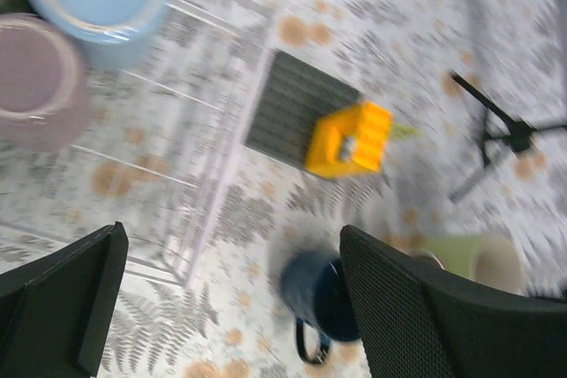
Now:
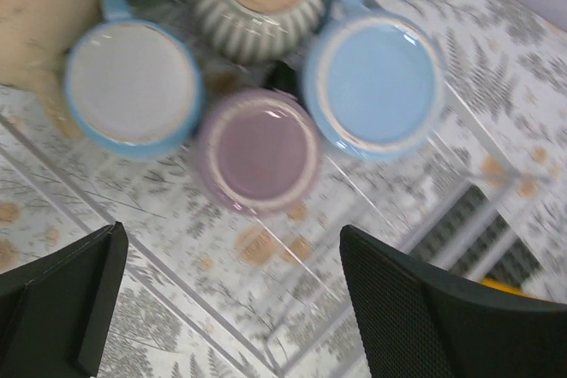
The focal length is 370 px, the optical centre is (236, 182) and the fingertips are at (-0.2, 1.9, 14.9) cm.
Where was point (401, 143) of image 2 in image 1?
[142, 16]
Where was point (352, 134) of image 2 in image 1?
[95, 24]
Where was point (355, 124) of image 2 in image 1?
[91, 14]
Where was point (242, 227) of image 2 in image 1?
[92, 170]
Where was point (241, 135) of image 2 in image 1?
out of view
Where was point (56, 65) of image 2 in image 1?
out of view
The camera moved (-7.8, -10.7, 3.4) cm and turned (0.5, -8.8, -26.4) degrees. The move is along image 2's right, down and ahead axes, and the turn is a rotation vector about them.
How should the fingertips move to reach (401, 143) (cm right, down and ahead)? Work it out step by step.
Match in image 1: (142, 16)
Lens distortion: small
Corrected for the turn = (142, 16) rotated by (-0.5, 8.8, 26.4) degrees = (280, 10)
Disparity in y = 10 - 143 = -133 px
Pixels from centre = 10 - 182 = -172 px
Depth = (focal length * move down - pixels from centre * move ahead) / disparity = (370 * (-10.7) - (-172) * 3.4) / (-133) = (-3959 - (-584.8)) / (-133) = -3374.2 / (-133) = 25.4 cm
Right of the camera = (x - centre x) * depth / focal length = (401 - 236) * 25.4 / 370 = 11.3 cm
Down from the camera = (y - centre y) * depth / focal length = (143 - 182) * 25.4 / 370 = -2.7 cm
From the fingertips = (right, down, depth) - fingertips = (11.3, -2.7, 25.4) - (-0.2, 1.9, 14.9) = (11.5, -4.6, 10.5) cm
Would the fingertips close on that exact spot? no
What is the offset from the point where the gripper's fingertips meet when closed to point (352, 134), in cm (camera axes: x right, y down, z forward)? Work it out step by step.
Match in image 1: (95, 24)
Lens distortion: small
Corrected for the turn = (95, 24) rotated by (-0.5, 8.8, 26.4) degrees = (235, 0)
Disparity in y = 0 - 134 = -134 px
Pixels from centre = 0 - 182 = -182 px
Depth = (focal length * move down - pixels from centre * move ahead) / disparity = (370 * (-10.7) - (-182) * 3.4) / (-134) = (-3959 - (-618.8)) / (-134) = -3340.2 / (-134) = 24.9 cm
Right of the camera = (x - centre x) * depth / focal length = (352 - 236) * 24.9 / 370 = 7.8 cm
Down from the camera = (y - centre y) * depth / focal length = (134 - 182) * 24.9 / 370 = -3.2 cm
From the fingertips = (right, down, depth) - fingertips = (7.8, -3.2, 24.9) - (-0.2, 1.9, 14.9) = (8.0, -5.1, 10.0) cm
Would the fingertips close on that exact spot? no
